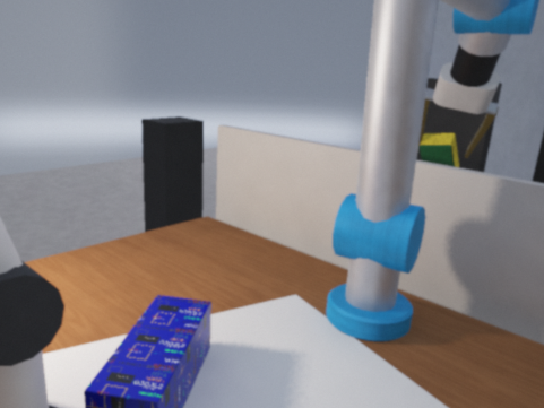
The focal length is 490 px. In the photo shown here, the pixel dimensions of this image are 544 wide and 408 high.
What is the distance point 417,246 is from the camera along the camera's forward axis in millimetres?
693

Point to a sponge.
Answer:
(439, 149)

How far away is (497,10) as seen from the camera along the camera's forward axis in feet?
2.29

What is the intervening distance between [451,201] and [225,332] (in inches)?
16.39

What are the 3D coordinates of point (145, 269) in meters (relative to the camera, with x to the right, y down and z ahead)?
(-0.227, 0.118, 0.857)

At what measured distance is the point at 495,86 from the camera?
0.83m

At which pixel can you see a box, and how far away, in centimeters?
(148, 379), 45.9 centimeters

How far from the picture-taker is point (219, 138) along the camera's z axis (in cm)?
114.4

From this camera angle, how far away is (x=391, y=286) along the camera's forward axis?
0.69m

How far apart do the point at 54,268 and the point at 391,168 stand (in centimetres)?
59.7

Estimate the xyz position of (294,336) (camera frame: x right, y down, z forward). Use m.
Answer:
(0.031, 0.186, 0.678)

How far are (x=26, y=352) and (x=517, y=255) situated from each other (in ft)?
2.21

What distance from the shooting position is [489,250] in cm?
77.1

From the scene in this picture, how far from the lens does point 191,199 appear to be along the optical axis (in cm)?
272.8

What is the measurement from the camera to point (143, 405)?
432 mm

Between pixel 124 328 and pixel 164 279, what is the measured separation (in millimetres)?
162
